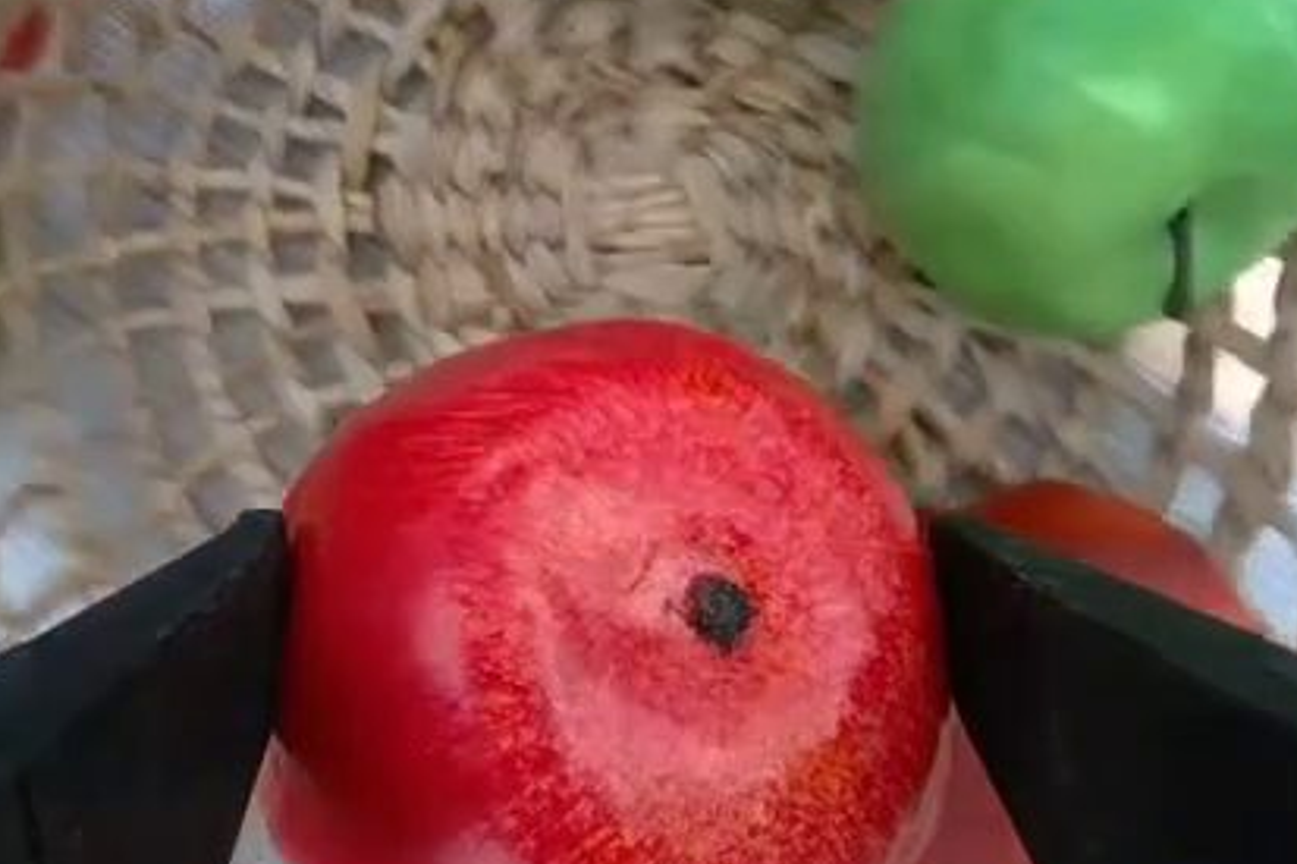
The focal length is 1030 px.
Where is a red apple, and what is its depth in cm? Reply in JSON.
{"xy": [617, 629], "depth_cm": 9.0}
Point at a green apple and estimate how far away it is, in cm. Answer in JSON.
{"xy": [1116, 89], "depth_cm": 16.6}
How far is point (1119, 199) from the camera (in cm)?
17.3
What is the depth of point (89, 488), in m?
0.246
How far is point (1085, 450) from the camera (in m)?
0.227
